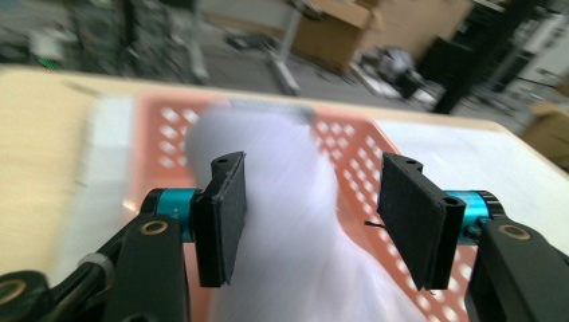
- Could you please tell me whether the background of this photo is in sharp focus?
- No, the background is blurry.
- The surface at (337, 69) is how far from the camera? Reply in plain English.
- Seen from the camera, the surface at (337, 69) lies at a depth of 7.9 feet.
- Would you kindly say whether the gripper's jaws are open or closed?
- Open
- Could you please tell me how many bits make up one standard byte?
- Eight bits
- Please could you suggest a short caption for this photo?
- Robot gripper over a basket with white material
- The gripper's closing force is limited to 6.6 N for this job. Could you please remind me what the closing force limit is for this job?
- The closing force is limited to 6.6 N.
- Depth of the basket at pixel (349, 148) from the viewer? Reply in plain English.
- The basket at pixel (349, 148) lies at roughly 1.0 feet from the camera.
